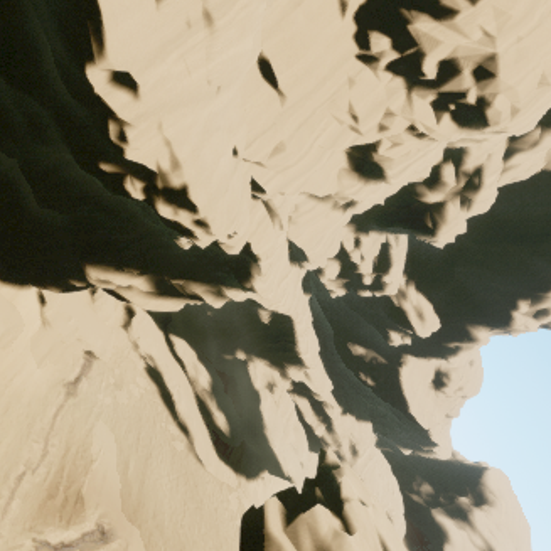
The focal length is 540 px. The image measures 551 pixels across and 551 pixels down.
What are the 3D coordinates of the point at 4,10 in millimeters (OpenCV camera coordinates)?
(-4933, -4794, 9082)

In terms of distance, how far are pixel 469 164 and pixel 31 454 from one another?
26.8m

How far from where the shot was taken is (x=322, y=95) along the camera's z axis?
1710 centimetres

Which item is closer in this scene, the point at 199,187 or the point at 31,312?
the point at 199,187

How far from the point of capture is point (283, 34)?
582 inches

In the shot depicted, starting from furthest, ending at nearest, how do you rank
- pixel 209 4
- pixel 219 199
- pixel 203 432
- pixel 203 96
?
pixel 203 432 > pixel 219 199 > pixel 203 96 > pixel 209 4

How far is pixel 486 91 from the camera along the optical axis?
20.2m

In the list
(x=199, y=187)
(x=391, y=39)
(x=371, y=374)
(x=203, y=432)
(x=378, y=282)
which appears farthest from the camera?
(x=371, y=374)

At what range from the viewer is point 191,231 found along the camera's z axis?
41.9 feet

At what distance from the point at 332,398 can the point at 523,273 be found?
19386mm

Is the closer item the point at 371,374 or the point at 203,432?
the point at 203,432

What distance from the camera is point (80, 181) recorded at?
17.0 m

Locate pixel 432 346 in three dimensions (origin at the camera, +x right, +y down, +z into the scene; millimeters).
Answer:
(14805, 6964, 56115)

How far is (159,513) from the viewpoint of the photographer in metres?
30.8

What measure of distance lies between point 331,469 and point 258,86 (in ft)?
32.9

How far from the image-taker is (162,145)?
9881 mm

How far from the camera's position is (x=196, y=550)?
31.4 metres

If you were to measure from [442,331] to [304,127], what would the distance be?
134 feet

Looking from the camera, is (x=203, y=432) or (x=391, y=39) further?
(x=203, y=432)

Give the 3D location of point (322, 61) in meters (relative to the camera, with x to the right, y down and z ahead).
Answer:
(1.27, -6.39, 16.47)

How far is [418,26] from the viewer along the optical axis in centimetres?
1740

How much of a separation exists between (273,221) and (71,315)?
18.0 metres

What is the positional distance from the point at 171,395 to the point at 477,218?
27.7m
